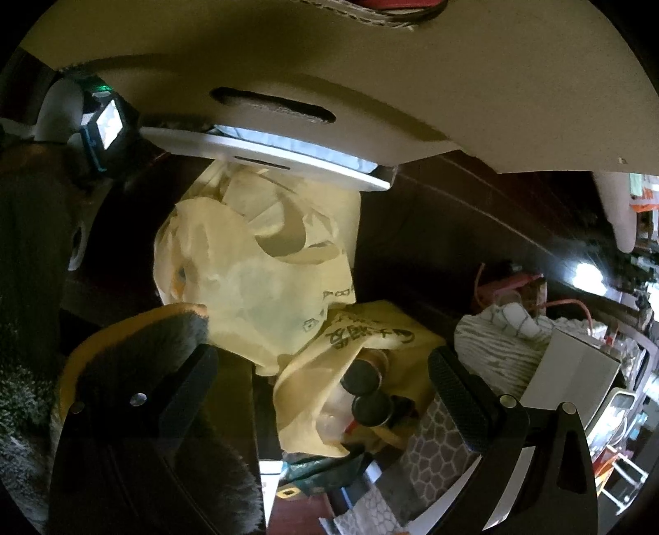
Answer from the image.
(1) Can you tell how far pixel (164, 427) is from the camera?
A) 20.2 cm B) 5.1 cm C) 10.2 cm
Solution: B
(2) Estimate the camera's range to pixel (160, 426).
A) 3.2 cm B) 4.9 cm C) 7.5 cm
Solution: B
(3) Please tell me the depth of pixel (161, 443) as seen from the camera.
A) 3.2 cm B) 4.6 cm C) 9.3 cm D) 6.5 cm
Solution: B
(4) what depth is pixel (515, 429) at
A) 6.7 cm B) 3.4 cm C) 4.8 cm D) 9.5 cm
Solution: C
(5) Taking depth into account, what's the distance between pixel (515, 429) and pixel (160, 426)?
A) 3.1 cm B) 10.1 cm C) 6.8 cm D) 4.6 cm
Solution: B
